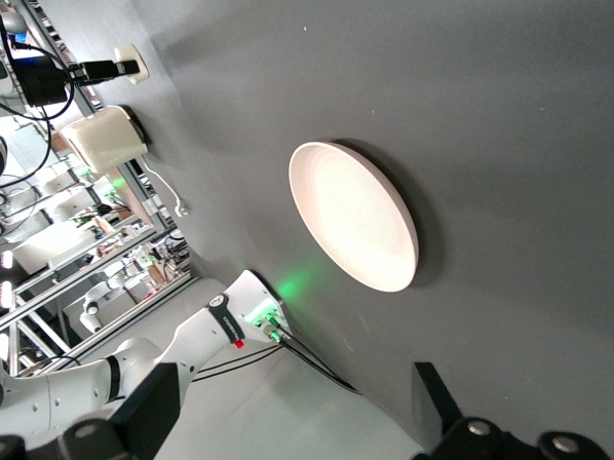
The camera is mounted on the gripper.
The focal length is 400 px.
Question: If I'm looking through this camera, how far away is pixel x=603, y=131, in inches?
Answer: around 8.8 inches

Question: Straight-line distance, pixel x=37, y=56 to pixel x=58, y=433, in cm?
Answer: around 62.4 centimetres

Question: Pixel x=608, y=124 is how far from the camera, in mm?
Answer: around 218 millimetres

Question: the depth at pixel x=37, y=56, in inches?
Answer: around 21.8 inches

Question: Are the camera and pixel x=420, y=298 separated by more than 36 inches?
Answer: nope

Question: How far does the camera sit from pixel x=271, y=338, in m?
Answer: around 0.993 metres

